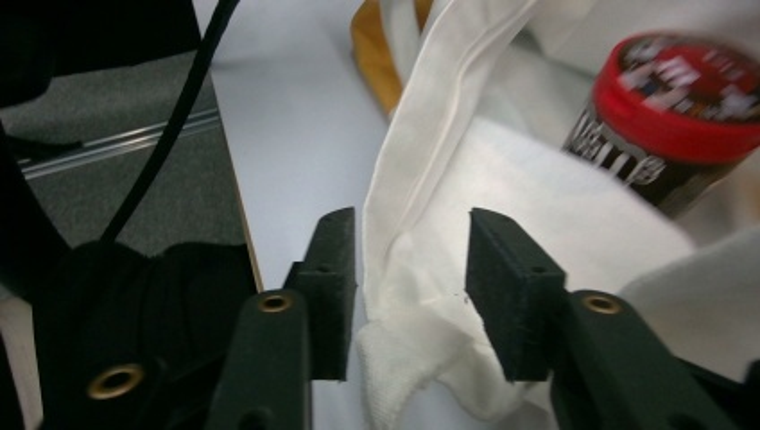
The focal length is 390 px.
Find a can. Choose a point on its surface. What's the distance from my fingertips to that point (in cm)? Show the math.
Where the fingertips would meet: at (409, 244), depth ≈ 11.2 cm
Can: at (669, 126), depth ≈ 14.0 cm
Forward = object depth - fingertip depth = 14.0 - 11.2 = 2.8 cm
Right of the fingertips ≈ 9.7 cm
Down from the fingertips ≈ -4.1 cm
Distance = √(forward² + right² + down²) = √(2.8² + 9.7² + (-4.1)²) = 10.9 cm
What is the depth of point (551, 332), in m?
0.074
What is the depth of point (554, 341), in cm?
7.2
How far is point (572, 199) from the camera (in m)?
0.156
